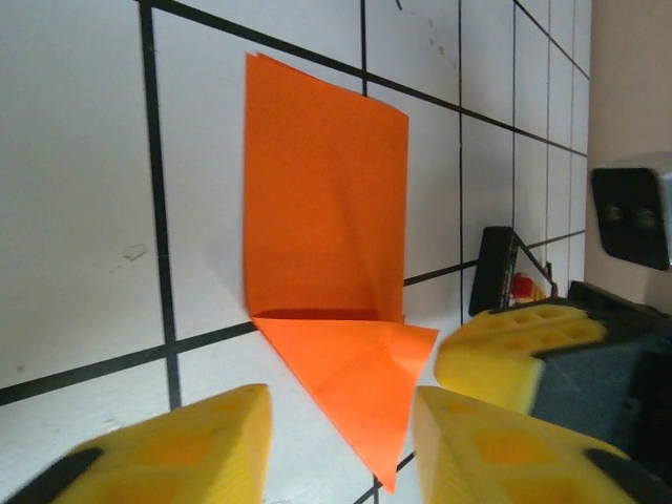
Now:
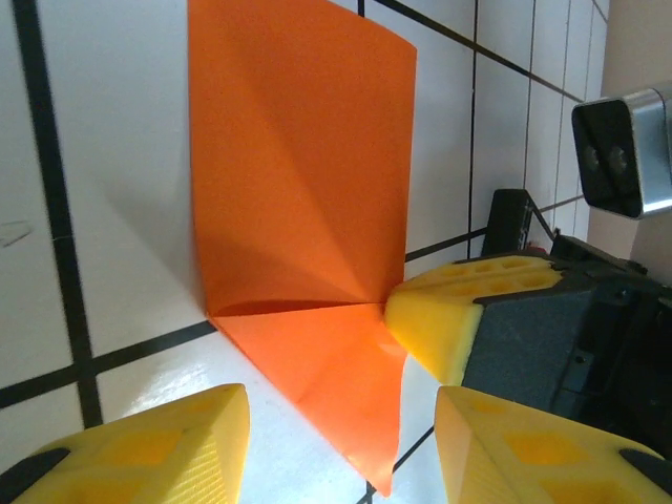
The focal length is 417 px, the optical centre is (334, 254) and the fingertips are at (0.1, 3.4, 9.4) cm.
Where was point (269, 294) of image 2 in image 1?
[296, 305]
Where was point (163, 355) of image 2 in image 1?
[221, 344]
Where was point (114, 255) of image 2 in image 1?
[193, 270]
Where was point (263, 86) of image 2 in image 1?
[294, 153]
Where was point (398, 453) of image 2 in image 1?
[402, 453]
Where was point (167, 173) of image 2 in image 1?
[228, 214]
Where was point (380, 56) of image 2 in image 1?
[380, 125]
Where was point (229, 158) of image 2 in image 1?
[270, 204]
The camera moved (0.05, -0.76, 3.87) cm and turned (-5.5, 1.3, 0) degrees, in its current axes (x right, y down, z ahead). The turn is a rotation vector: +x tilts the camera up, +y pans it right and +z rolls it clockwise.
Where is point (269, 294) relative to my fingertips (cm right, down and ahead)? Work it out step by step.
In image 1: (296, 305)
Lens distortion: small
With the camera's turn undone = (296, 305) rotated by (5.5, -1.3, 0) degrees = (287, 265)
Shift in y = 265 - 294 = -29 px
Pixels from centre = 265 - 254 = 11 px
Depth = (focal length * move down - pixels from centre * move ahead) / shift = (417 * (-0.76) - 11 * 3.87) / (-29) = (-316.92 - 42.57) / (-29) = -359.49 / (-29) = 12.4 cm
Right of the camera = (x - centre x) * depth / focal length = (269 - 334) * 12.4 / 417 = -1.9 cm
Down from the camera = (y - centre y) * depth / focal length = (294 - 254) * 12.4 / 417 = 1.2 cm
Offset = (right, down, depth) - fingertips = (-1.9, 1.2, 12.4) - (0.1, 3.4, 9.4) = (-2.0, -2.2, 3.0) cm
Between the fingers? no
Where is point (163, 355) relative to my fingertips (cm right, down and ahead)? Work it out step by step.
In image 1: (221, 344)
Lens distortion: small
With the camera's turn undone = (221, 344) rotated by (5.5, -1.3, 0) degrees = (213, 303)
Shift in y = 303 - 355 = -52 px
Pixels from centre = 303 - 254 = 49 px
Depth = (focal length * move down - pixels from centre * move ahead) / shift = (417 * (-0.76) - 49 * 3.87) / (-52) = (-316.92 - 189.63) / (-52) = -506.55 / (-52) = 9.7 cm
Right of the camera = (x - centre x) * depth / focal length = (163 - 334) * 9.7 / 417 = -4.0 cm
Down from the camera = (y - centre y) * depth / focal length = (355 - 254) * 9.7 / 417 = 2.3 cm
Offset = (right, down, depth) - fingertips = (-4.0, 2.3, 9.7) - (0.1, 3.4, 9.4) = (-4.1, -1.1, 0.3) cm
Between the fingers? maybe
